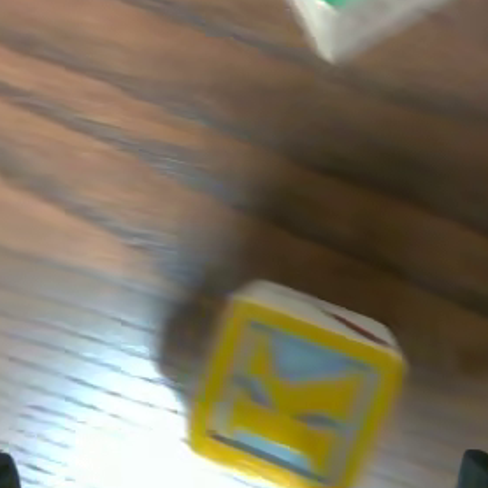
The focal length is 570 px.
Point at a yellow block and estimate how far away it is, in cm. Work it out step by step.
Location: (306, 367)
Endpoints: (212, 356), (380, 426)
Apparent size = sqrt((380 - 212)**2 + (426 - 356)**2) = 182 px
Actual size ~ 3.1 cm
Distance from the camera = focal length * actual size / apparent size = 570 * 3.1 / 182 = 9.7 cm
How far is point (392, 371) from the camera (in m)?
0.095
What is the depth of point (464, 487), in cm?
9.4
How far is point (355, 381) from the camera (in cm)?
9.6
